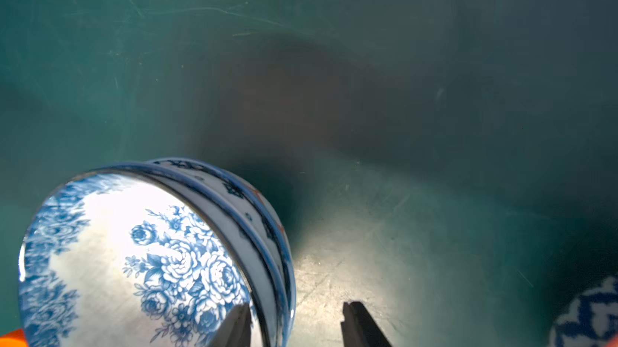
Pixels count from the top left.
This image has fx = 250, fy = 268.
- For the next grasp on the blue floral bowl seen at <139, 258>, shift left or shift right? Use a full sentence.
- The lateral correction needed for the blue floral bowl seen at <139, 258> is to the left.
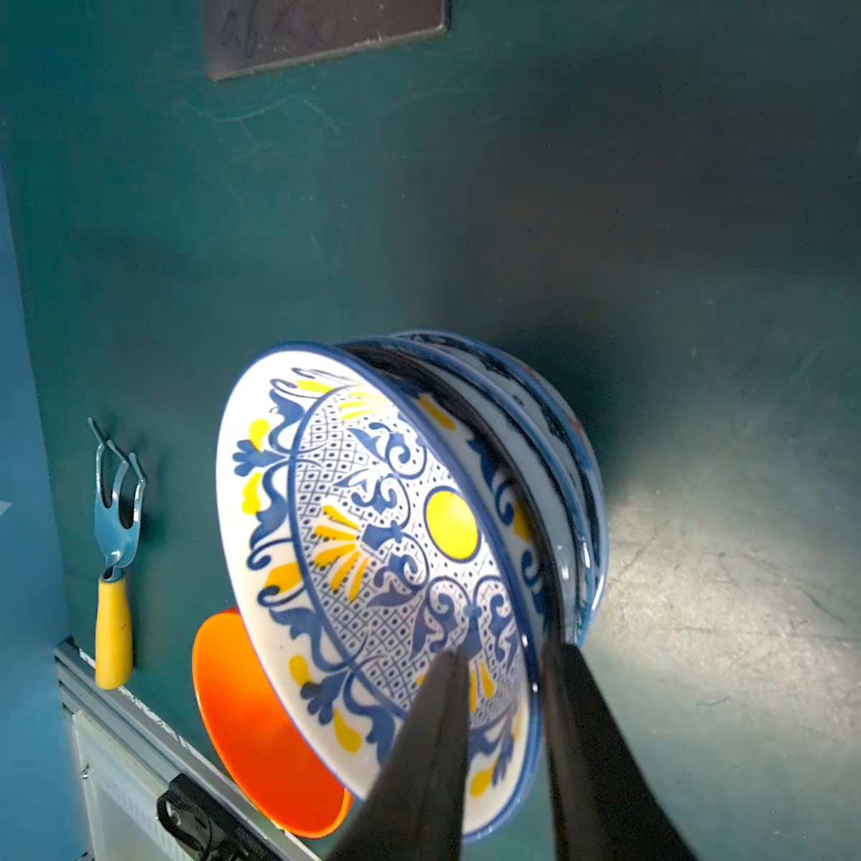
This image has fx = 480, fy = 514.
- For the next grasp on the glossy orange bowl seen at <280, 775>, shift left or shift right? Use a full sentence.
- The lateral correction needed for the glossy orange bowl seen at <280, 775> is to the left.
